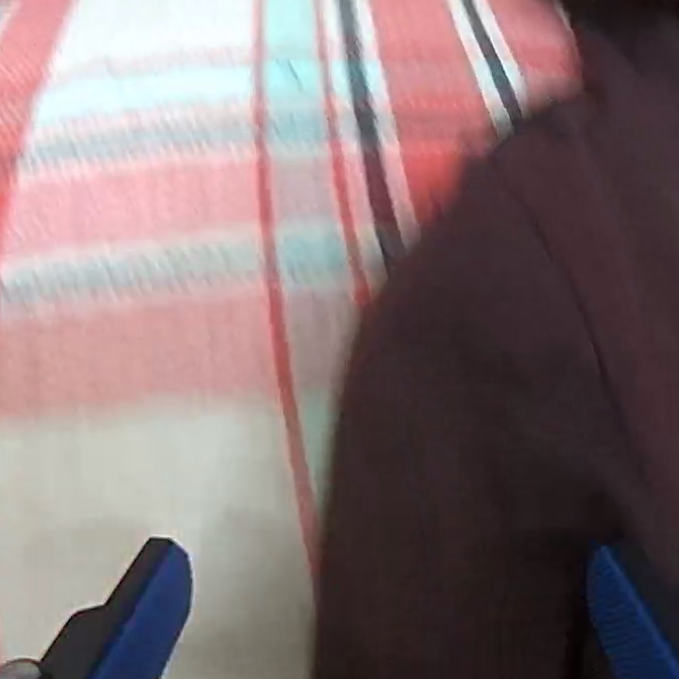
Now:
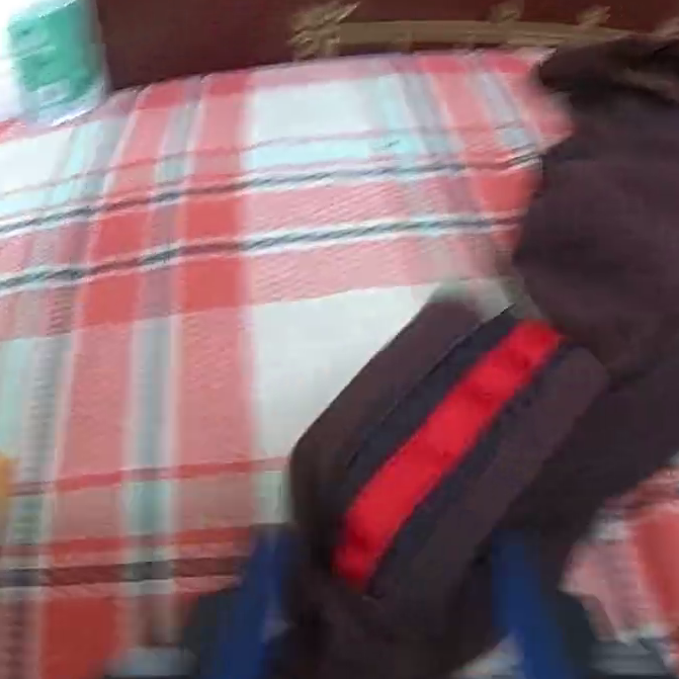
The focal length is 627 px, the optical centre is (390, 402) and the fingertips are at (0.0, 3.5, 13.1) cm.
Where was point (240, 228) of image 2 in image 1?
[4, 247]
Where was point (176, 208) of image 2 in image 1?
out of view
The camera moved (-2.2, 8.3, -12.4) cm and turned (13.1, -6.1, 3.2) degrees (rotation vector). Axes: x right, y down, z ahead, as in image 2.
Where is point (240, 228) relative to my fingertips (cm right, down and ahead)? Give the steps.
Same point in image 1: (4, 247)
Lens distortion: large, but it has little effect on this depth
With the camera's turn undone = (4, 247) rotated by (-13.1, 6.1, -3.2) degrees = (95, 416)
Disparity in y = 416 − 228 = 188 px
Pixels from centre = 416 − 402 = 14 px
Depth = (focal length × move down − pixels from centre × move ahead) / disparity = (627 × 8.3 − 14 × (-12.4)) / 188 = (5204.1 − (-173.6)) / 188 = 5377.7 / 188 = 28.6 cm
Right of the camera ≈ -7.2 cm
Down from the camera ≈ -8.3 cm
Offset = (right, down, depth) − fingertips = (-7.2, -8.3, 28.6) − (0.0, 3.5, 13.1) = (-7.2, -11.8, 15.5) cm
Between the fingers? no
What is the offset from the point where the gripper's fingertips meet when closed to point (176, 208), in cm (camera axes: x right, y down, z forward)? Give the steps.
Same point in image 1: out of view, so can't triangulate
Estimated depth ≈ 30.0 cm
Right of the camera ≈ -11.0 cm
Down from the camera ≈ -10.0 cm
Offset = (right, down, depth) − fingertips = (-11.0, -10.0, 30.0) − (0.0, 3.5, 13.1) = (-11.0, -13.5, 16.9) cm
Between the fingers? no
